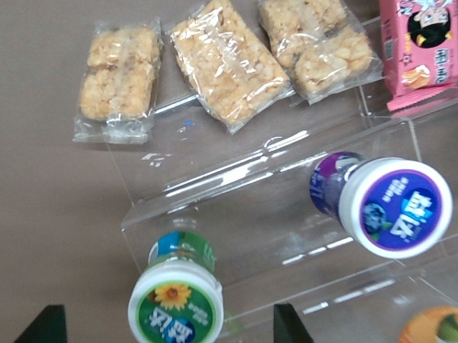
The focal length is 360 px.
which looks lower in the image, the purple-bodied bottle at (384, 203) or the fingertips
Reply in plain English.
In the image, the fingertips appear lower than the purple-bodied bottle at (384, 203).
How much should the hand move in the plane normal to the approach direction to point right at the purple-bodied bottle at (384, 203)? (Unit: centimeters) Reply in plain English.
In the gripper's frame, pointing the fingers straight at the purple-bodied bottle at (384, 203) calls for a shift of 11.0 cm right and 3.9 cm up.
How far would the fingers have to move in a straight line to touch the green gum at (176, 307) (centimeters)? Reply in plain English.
The separation between the fingertips and the green gum at (176, 307) measures 4.6 cm.
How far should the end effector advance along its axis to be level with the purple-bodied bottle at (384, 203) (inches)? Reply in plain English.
The forward distance from the fingertips along the gripper's axis to the purple-bodied bottle at (384, 203) is 1.5 in.
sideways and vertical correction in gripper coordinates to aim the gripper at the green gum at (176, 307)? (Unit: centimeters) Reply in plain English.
Aligning the claw with the green gum at (176, 307) in the end effector's frame takes 0.1 cm left and 2.0 cm down.
